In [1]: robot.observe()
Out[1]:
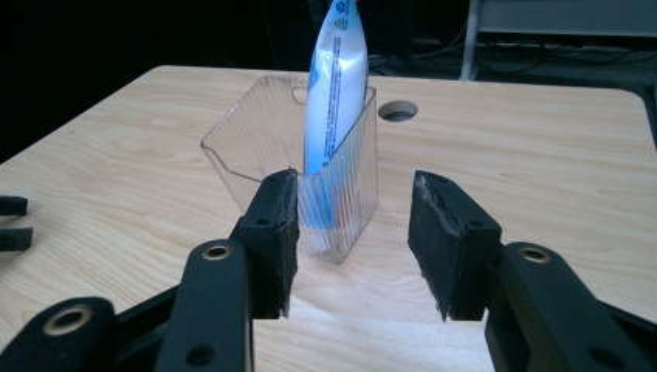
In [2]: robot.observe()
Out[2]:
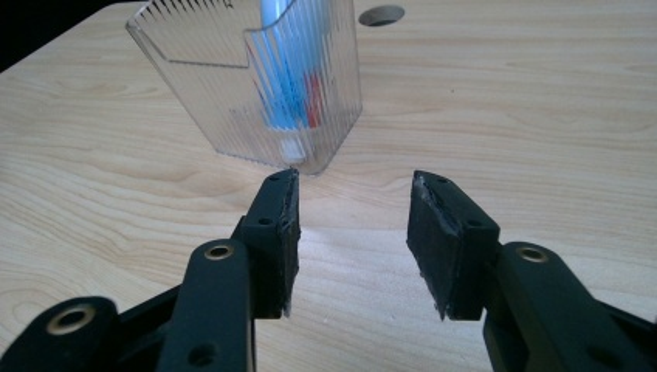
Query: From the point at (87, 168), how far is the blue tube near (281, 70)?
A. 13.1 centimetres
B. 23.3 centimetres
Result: B
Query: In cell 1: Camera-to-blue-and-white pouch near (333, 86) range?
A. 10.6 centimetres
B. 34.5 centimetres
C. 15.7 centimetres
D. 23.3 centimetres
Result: D
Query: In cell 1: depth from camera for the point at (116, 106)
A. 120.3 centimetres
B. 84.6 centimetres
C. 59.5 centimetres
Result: C
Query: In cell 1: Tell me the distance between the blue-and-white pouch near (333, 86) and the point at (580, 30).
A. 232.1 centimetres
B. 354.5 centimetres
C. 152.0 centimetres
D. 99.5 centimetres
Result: C
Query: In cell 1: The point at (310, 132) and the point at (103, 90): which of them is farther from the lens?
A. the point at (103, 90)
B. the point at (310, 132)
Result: A
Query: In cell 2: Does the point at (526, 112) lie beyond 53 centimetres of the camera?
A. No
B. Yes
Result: A
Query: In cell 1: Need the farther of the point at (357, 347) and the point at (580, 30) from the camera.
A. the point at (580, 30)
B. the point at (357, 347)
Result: A
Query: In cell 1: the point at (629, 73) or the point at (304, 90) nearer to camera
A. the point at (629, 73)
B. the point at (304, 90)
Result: B
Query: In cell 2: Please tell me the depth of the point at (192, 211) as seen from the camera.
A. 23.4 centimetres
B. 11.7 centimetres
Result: A
